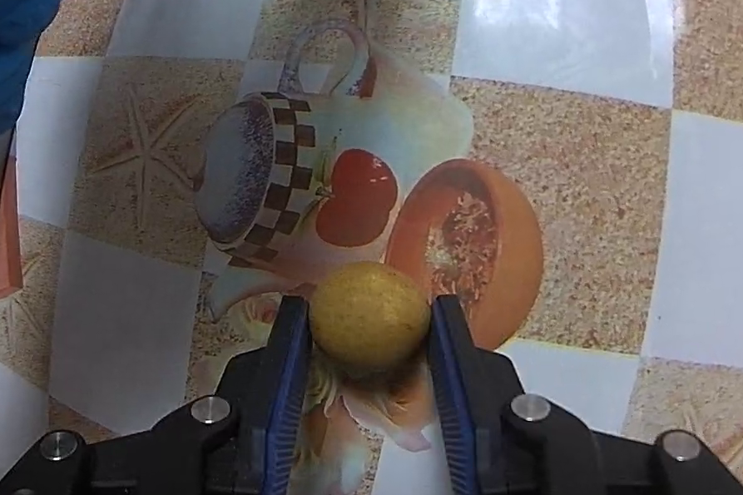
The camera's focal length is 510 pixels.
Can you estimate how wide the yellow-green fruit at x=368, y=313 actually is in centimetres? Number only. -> 2.7
